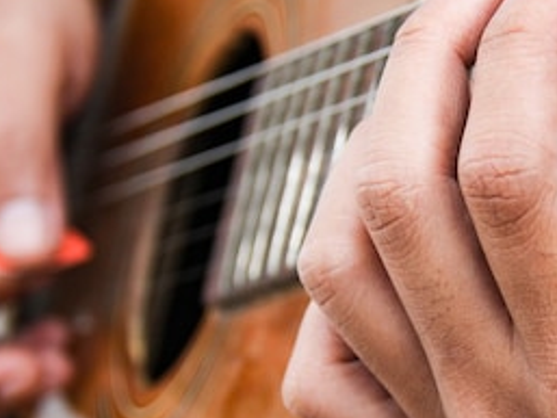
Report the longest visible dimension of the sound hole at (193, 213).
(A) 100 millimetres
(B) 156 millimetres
A

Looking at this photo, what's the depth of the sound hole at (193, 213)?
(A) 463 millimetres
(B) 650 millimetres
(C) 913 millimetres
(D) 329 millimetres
B

